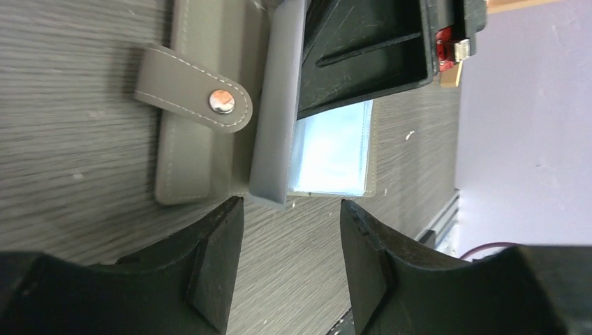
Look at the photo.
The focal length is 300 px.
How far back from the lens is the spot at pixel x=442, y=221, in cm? about 55.2 cm
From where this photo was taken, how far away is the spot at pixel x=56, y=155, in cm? about 10.1 cm
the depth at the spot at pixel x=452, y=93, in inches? about 20.3 in
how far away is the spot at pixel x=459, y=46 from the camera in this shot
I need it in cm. about 13.2 cm
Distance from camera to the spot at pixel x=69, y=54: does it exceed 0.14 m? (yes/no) no
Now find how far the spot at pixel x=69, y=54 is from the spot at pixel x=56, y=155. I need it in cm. about 3.5 cm
